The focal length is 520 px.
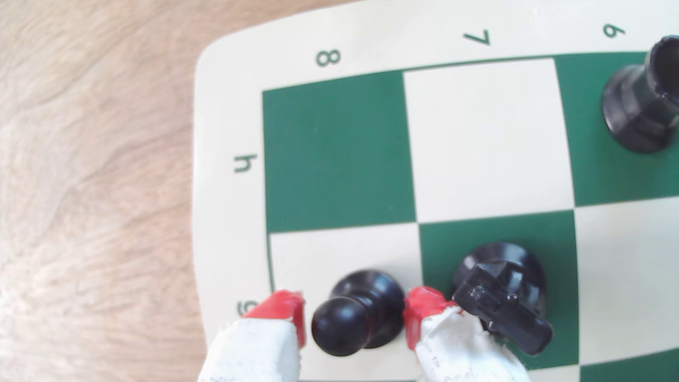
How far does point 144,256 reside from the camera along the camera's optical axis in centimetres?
14.2

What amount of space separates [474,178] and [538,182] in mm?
15

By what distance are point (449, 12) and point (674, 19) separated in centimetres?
6.4

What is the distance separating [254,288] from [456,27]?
0.274 feet

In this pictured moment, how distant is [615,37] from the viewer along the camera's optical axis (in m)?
0.11

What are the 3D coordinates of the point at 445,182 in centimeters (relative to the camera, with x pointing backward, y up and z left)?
(-11.9, 0.2, -2.4)

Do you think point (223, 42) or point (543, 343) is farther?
point (223, 42)

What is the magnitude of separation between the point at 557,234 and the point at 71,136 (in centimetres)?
15.2

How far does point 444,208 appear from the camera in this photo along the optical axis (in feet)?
0.39

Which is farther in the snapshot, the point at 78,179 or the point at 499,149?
the point at 78,179

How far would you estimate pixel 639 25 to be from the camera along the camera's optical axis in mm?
107

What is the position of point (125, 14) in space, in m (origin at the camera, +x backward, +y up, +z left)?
(-0.153, 0.060, 0.073)

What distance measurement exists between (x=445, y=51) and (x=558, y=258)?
0.06m

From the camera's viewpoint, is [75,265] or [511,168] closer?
[511,168]

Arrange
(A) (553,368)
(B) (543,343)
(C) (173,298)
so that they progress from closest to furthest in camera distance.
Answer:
(B) (543,343) → (A) (553,368) → (C) (173,298)

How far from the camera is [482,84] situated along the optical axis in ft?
0.39

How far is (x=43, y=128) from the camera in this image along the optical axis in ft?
0.53

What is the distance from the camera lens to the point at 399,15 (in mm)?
126

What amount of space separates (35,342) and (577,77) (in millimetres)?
199

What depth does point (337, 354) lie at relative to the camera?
0.10 metres

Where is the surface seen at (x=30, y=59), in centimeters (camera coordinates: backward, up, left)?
(-16.8, 5.5, 12.8)

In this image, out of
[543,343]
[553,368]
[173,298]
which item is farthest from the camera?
[173,298]

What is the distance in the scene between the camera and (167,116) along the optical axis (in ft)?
0.47
